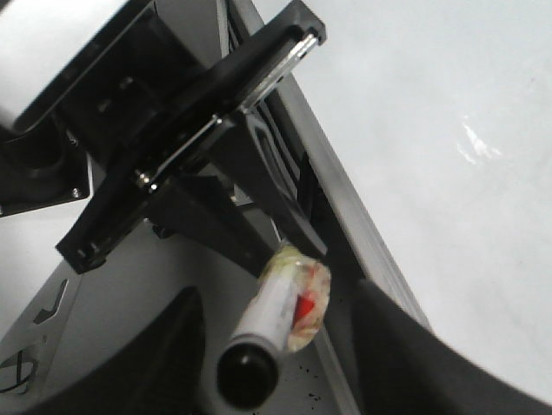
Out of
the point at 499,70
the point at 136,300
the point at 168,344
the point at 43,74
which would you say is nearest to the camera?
the point at 168,344

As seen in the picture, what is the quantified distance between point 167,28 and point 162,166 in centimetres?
5.7

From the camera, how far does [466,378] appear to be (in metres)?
0.070

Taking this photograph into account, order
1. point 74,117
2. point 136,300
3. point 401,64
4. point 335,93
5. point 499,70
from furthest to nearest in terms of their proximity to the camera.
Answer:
point 136,300
point 335,93
point 401,64
point 499,70
point 74,117

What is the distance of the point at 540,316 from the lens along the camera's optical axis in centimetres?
20.2

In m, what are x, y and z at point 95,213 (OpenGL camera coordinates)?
(-0.078, -0.003, -0.186)

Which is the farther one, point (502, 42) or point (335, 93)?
point (335, 93)

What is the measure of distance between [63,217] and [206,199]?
0.982 ft

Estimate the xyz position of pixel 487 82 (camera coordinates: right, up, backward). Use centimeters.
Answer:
(12.2, 7.2, -24.6)

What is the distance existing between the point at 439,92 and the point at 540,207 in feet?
0.310

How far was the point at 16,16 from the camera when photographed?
10.8 centimetres

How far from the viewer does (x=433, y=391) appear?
0.066 metres

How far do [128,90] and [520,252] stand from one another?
198mm

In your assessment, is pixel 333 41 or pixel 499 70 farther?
pixel 333 41

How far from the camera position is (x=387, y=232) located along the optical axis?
272 millimetres

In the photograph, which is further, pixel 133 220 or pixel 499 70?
pixel 499 70

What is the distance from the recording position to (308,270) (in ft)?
0.532

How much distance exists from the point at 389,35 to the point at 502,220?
16.0cm

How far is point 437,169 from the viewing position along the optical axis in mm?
257

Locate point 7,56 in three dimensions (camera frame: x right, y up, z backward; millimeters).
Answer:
(-71, 40, -113)

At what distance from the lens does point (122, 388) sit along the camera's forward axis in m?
0.068

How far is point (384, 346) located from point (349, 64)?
0.282m

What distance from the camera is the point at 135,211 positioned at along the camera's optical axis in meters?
0.180
